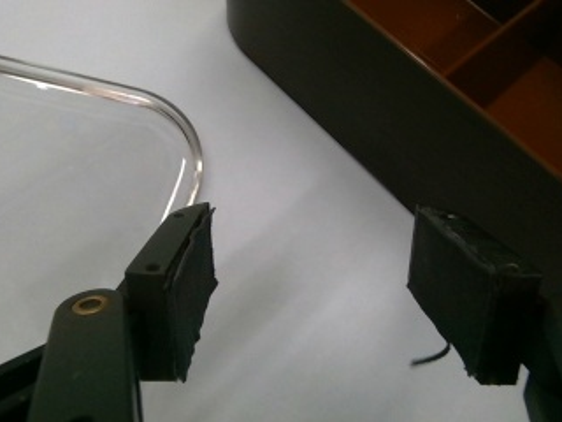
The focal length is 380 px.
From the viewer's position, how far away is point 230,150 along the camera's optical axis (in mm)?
168

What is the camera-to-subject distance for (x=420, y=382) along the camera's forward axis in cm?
13.9

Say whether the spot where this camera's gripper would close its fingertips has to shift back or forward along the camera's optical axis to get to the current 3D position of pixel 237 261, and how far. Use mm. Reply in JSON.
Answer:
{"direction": "forward", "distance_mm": 37}

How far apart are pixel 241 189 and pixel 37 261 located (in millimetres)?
83

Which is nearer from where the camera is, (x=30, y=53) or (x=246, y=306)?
(x=246, y=306)

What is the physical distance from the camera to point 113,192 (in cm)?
15.6

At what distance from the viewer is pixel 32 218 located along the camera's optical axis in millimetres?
149

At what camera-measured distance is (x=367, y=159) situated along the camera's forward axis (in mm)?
162

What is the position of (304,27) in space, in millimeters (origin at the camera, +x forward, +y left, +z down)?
(144, -9, -70)

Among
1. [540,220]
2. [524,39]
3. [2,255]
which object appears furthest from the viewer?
[524,39]

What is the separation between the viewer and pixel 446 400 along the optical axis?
13.7 cm

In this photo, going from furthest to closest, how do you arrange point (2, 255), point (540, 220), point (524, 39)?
point (524, 39) > point (2, 255) > point (540, 220)

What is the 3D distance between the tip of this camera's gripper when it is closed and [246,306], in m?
0.047

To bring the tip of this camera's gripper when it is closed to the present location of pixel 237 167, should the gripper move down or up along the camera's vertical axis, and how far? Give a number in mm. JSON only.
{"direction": "up", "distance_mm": 26}

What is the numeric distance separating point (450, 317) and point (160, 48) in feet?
0.577

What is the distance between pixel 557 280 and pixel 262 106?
13.2 cm

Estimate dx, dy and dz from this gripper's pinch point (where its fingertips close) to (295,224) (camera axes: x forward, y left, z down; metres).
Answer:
(0.044, 0.003, -0.002)

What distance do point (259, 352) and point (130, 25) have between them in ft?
0.554

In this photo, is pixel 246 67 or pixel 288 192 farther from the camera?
pixel 246 67

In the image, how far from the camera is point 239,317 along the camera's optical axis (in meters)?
0.142

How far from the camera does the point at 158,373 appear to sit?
0.234 feet

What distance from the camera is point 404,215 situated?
16.3 centimetres

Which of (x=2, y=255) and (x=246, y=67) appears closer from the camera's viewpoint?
(x=2, y=255)

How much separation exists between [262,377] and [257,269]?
0.039 m

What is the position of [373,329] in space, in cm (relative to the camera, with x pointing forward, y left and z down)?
(14.5, -3.5, 4.5)

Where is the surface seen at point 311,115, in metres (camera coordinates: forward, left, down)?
(0.175, -0.014, -0.044)

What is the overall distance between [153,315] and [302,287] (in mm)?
86
